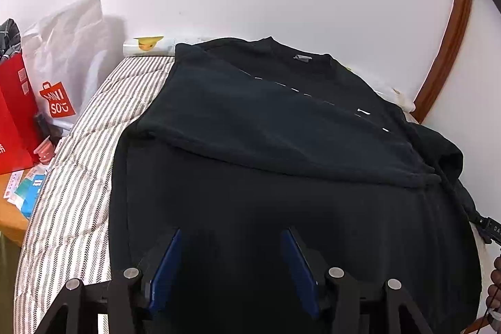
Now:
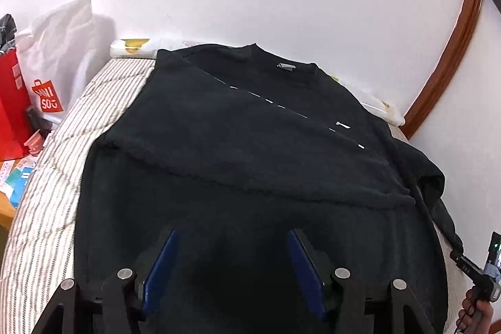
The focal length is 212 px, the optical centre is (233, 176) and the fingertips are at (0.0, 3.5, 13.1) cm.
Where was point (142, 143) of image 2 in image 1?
[178, 131]
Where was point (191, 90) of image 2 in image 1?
[219, 80]
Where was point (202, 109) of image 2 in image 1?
[234, 97]
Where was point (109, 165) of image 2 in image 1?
[143, 155]
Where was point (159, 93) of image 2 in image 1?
[186, 83]
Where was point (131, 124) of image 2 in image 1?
[164, 112]
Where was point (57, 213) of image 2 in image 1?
[83, 213]
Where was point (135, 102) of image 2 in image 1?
[161, 94]
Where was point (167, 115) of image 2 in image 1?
[201, 103]
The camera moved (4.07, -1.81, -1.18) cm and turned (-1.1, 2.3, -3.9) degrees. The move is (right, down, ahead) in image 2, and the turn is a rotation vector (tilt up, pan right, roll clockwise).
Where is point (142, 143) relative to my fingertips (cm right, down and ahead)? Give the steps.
In image 1: (178, 131)
Lens distortion: too large to triangulate
Depth by eye ~ 21.8 cm
Right of the camera ~ -10.1 cm
Down from the camera ~ -3.7 cm
Offset = (right, down, depth) - fingertips = (-10.1, -3.7, 21.8) - (0.0, 3.5, 13.1) = (-10.1, -7.2, 8.7) cm
Between the fingers? no
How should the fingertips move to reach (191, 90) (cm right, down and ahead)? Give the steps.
In image 1: (219, 80)
Lens distortion: too large to triangulate
Depth by eye ~ 29.9 cm
Right of the camera ~ -6.4 cm
Down from the camera ~ -13.2 cm
Offset = (right, down, depth) - fingertips = (-6.4, -13.2, 29.9) - (0.0, 3.5, 13.1) = (-6.4, -16.7, 16.8) cm
Between the fingers? no
